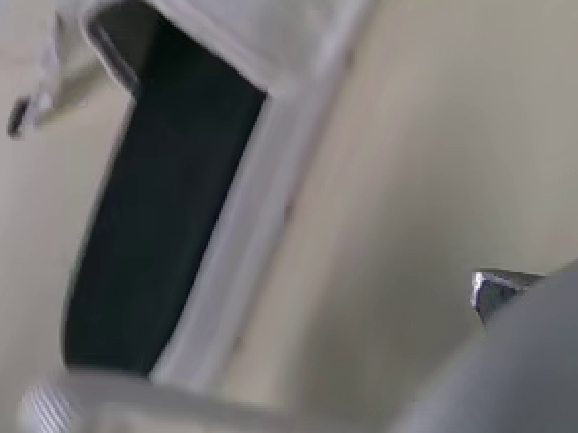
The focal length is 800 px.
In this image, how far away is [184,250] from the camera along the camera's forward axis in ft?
0.840

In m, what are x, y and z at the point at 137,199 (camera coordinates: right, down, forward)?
(-0.055, -0.006, 0.284)

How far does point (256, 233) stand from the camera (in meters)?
0.237

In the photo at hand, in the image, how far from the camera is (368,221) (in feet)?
0.733

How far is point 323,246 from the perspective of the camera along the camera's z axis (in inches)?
9.14

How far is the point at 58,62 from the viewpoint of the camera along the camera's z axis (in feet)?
1.502

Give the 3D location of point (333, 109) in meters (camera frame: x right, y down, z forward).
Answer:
(0.012, -0.032, 0.243)

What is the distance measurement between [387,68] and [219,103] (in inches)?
2.30

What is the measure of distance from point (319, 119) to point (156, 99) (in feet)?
0.264

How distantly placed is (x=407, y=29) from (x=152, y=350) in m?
0.124

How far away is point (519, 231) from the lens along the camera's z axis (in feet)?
0.602

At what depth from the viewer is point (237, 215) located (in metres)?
0.234

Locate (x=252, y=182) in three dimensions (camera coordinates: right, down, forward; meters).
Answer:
(-0.011, -0.010, 0.236)

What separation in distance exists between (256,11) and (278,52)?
13 millimetres

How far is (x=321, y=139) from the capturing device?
0.243 metres

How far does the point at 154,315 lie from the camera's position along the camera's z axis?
25.6cm
